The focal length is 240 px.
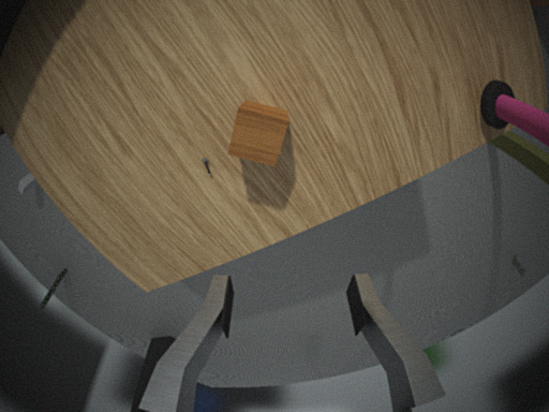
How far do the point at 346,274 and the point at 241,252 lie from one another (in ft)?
4.859

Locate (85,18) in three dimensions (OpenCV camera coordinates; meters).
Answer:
(-0.306, -0.303, 0.206)

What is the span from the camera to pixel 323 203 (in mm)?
399

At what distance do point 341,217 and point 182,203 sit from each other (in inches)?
46.28

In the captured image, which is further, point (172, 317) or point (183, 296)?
point (172, 317)

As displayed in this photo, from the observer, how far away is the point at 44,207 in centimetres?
146.7

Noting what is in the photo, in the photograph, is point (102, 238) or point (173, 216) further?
point (102, 238)

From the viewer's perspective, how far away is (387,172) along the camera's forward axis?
1.181 feet

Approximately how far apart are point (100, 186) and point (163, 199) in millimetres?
152

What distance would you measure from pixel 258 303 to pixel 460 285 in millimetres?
2179

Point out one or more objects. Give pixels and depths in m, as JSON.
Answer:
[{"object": "cube", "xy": [258, 132], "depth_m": 0.271}]

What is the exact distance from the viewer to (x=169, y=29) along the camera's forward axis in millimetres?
241

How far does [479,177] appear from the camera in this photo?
121.0 cm

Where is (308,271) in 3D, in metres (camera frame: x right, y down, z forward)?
(0.254, 0.496, 1.723)

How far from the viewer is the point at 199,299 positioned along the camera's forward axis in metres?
2.011

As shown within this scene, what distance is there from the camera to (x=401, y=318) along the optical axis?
222.4cm

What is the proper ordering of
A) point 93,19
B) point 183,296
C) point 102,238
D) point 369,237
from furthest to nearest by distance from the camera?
1. point 183,296
2. point 369,237
3. point 102,238
4. point 93,19

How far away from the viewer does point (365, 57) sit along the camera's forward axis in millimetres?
262
